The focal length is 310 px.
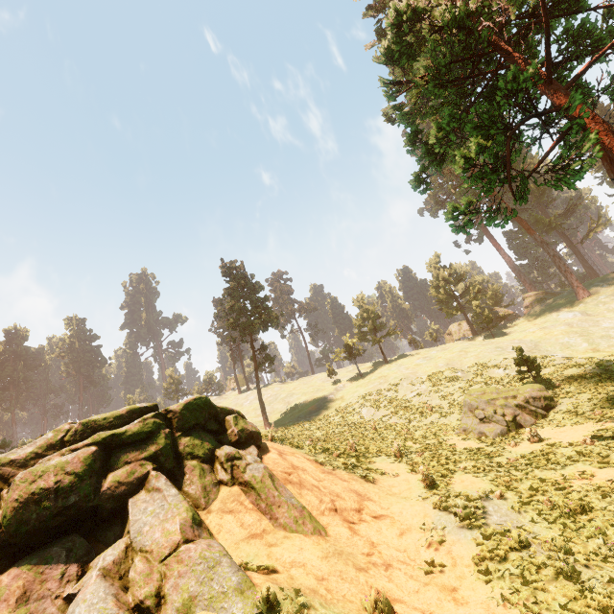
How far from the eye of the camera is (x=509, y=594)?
7312mm

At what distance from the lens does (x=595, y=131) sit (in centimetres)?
873

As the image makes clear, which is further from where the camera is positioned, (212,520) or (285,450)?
(285,450)

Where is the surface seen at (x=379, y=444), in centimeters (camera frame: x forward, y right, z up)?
(1986, 469, -891)

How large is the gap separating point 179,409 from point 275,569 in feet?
20.5

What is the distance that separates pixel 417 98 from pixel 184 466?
63.6ft

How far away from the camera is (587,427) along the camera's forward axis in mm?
15922

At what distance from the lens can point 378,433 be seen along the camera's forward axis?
25625 mm

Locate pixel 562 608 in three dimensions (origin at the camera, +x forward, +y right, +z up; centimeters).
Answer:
(657, 547, -646)

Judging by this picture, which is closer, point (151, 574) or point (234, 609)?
point (234, 609)

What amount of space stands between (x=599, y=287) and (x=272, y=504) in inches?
2446

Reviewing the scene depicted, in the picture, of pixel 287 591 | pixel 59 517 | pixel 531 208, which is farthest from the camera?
pixel 531 208

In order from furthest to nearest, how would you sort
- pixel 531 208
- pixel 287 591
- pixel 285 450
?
pixel 531 208, pixel 285 450, pixel 287 591

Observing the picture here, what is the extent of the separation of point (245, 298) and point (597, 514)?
3775 cm

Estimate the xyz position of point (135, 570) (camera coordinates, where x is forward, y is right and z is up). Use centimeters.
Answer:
(712, -397, -611)

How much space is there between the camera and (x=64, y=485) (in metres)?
8.52

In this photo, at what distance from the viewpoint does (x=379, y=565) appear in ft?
28.2

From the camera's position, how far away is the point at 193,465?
10.7 meters

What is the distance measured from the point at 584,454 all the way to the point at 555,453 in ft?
3.90

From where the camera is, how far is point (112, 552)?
795cm

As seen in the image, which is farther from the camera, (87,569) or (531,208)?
(531,208)

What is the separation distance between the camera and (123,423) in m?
11.0

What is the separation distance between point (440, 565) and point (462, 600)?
1.19 m
